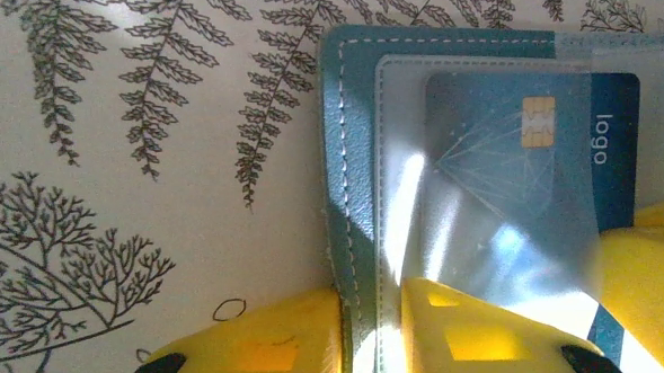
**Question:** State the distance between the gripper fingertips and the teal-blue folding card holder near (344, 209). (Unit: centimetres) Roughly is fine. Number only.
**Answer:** 2

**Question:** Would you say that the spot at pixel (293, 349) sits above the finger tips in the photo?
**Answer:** no

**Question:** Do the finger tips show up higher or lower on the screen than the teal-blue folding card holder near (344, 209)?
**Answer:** lower

